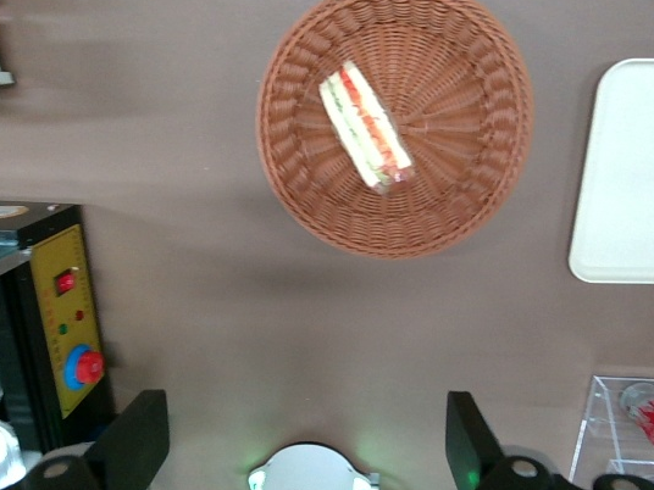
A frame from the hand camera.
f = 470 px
> Point to a sandwich.
365,124
> Locate a yellow panel with one point.
62,312
> Can you see the round reddish-brown basket?
yep
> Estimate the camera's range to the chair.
not in this picture
